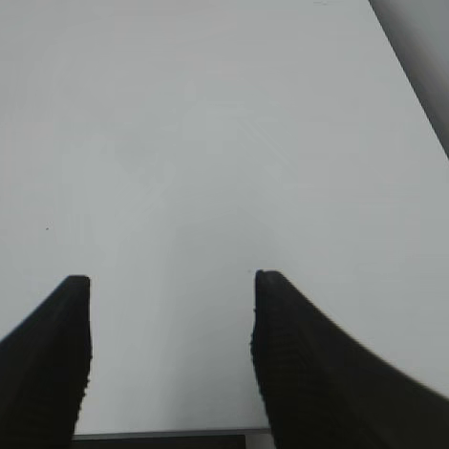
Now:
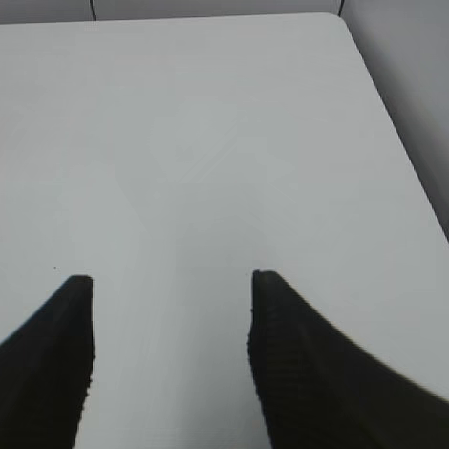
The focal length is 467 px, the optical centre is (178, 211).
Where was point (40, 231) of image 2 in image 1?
[31, 196]
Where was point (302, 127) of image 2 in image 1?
[311, 88]
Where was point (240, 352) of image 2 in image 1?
[244, 320]
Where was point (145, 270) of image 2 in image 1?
[142, 235]
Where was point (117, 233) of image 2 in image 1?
[112, 197]
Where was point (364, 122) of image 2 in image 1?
[378, 82]
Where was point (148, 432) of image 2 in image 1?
[144, 403]
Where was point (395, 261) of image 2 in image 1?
[412, 224]
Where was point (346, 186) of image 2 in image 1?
[359, 147]
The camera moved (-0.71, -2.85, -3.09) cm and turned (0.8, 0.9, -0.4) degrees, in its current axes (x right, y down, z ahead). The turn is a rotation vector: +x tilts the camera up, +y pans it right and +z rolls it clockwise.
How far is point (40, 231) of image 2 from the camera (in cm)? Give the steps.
In image 1: (31, 196)
Lens distortion: small
Corrected for the turn = (31, 196) rotated by (-0.8, -0.9, 0.4) degrees = (23, 201)
Parallax in y = 201 - 231 = -30 px
Pixels from centre = 201 - 211 = -10 px
Depth = (focal length * move down - pixels from centre * move ahead) / parallax = (467 * (-2.85) - (-10) * (-3.09)) / (-30) = (-1330.95 - 30.9) / (-30) = -1361.85 / (-30) = 45.4 cm
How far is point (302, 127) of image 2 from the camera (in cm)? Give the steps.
In image 1: (311, 88)
Lens distortion: small
Corrected for the turn = (311, 88) rotated by (-0.8, -0.9, 0.4) degrees = (303, 96)
Parallax in y = 96 - 127 = -31 px
Pixels from centre = 96 - 211 = -115 px
Depth = (focal length * move down - pixels from centre * move ahead) / parallax = (467 * (-2.85) - (-115) * (-3.09)) / (-31) = (-1330.95 - 355.35) / (-31) = -1686.3 / (-31) = 54.4 cm
